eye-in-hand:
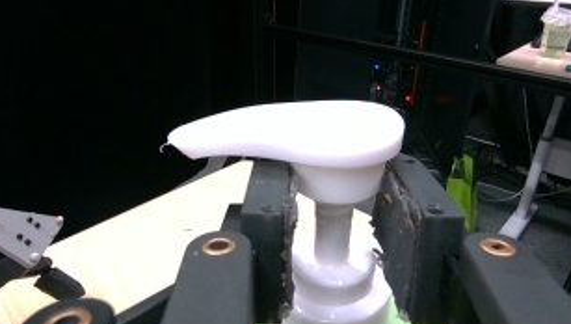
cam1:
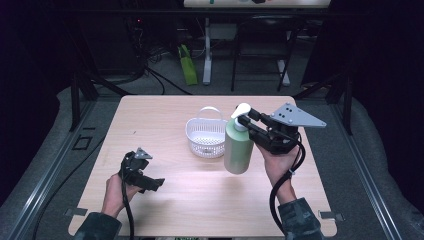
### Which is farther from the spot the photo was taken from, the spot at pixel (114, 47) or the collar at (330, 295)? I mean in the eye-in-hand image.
the spot at pixel (114, 47)

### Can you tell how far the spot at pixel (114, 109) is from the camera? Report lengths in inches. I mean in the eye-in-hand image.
52.7 inches

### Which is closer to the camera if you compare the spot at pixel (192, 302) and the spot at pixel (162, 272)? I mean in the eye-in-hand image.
the spot at pixel (192, 302)

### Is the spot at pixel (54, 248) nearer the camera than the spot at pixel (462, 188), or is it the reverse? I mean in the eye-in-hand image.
the spot at pixel (54, 248)

